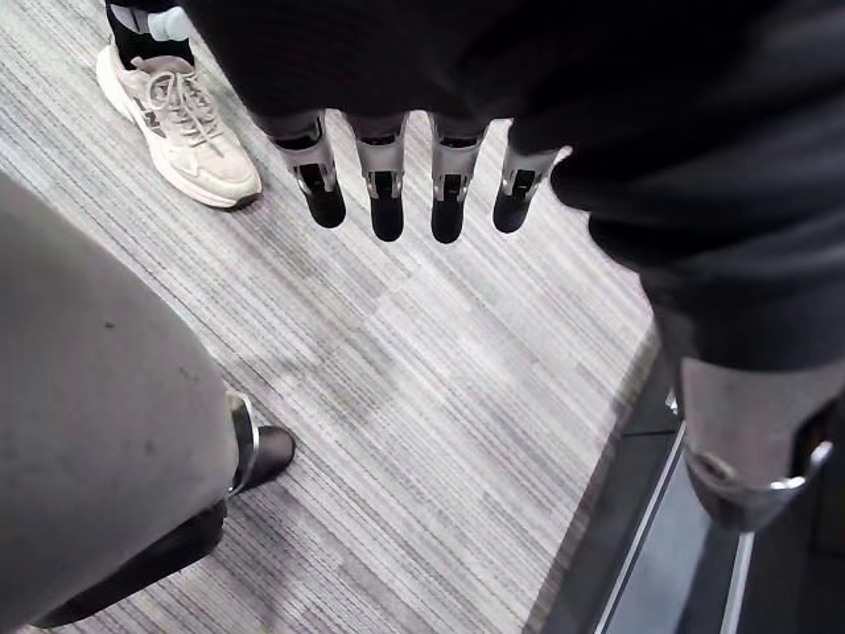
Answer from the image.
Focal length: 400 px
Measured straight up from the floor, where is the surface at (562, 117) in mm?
525 mm
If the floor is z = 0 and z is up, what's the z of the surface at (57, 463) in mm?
435 mm
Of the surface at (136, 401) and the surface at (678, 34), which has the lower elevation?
The surface at (136, 401)
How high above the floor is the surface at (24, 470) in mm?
442 mm
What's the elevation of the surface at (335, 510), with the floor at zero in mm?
0 mm
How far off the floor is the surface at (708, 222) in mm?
531 mm
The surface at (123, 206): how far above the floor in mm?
0 mm
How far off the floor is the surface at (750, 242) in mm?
533 mm
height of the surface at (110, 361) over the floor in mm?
423 mm
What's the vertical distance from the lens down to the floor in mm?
561 mm
